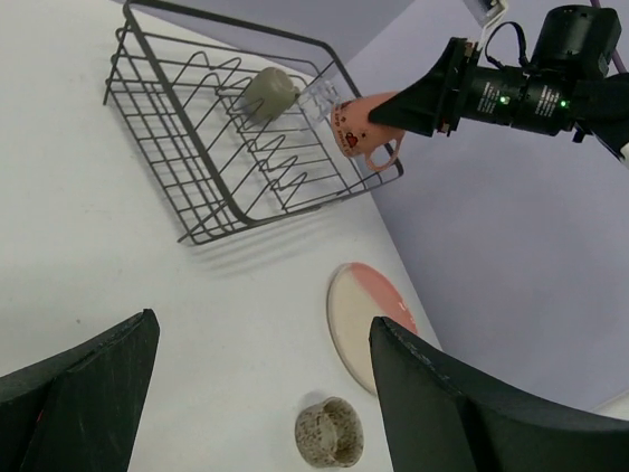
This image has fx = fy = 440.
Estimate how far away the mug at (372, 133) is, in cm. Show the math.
Actual span ≈ 7.3 cm
Edges: (336, 142), (395, 128)
Span in pixels = √((395 − 336)² + (142 − 128)²) = 61 px
Depth = focal length × actual span ÷ span in pixels = 440 × 7.3 ÷ 61 = 52.7 cm
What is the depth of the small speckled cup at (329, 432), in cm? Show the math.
Actual span ≈ 6.9 cm
Edges: (329, 398), (329, 466)
Span in pixels = 466 − 398 = 68 px
Depth = focal length × actual span ÷ span in pixels = 440 × 6.9 ÷ 68 = 44.6 cm
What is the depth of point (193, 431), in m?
0.39
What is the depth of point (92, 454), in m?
0.10
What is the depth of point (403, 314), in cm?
71.3
